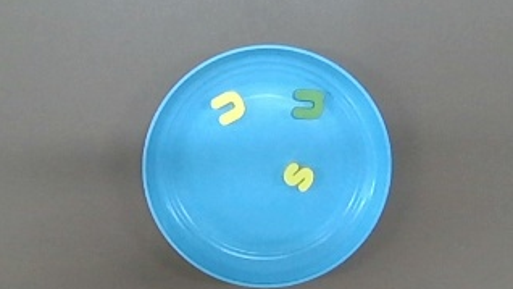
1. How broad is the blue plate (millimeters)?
198mm
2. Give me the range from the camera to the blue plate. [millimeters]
512mm
